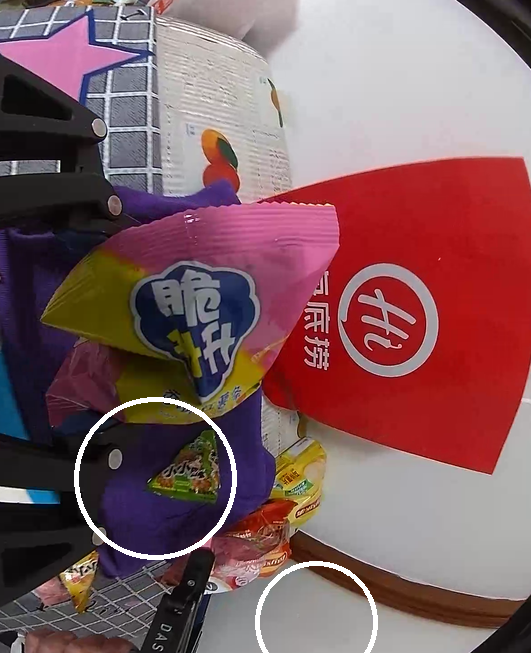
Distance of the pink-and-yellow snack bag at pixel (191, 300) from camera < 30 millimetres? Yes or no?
no

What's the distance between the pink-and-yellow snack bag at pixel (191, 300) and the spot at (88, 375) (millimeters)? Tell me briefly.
They're about 54 millimetres apart.

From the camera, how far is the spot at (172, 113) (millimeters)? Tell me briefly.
I'd say 199 millimetres.

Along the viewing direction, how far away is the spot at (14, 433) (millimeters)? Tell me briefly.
The spot at (14, 433) sits about 99 millimetres away.

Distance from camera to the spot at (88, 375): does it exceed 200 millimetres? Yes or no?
no

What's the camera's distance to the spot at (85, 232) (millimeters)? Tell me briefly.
Somewhere near 65 millimetres.

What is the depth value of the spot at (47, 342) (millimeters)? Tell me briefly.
I'd say 152 millimetres.

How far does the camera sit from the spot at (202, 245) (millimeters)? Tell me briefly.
I'd say 66 millimetres.

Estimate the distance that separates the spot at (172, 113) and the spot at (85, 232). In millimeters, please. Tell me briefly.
They're about 227 millimetres apart.

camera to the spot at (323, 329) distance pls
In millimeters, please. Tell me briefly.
That's 233 millimetres.

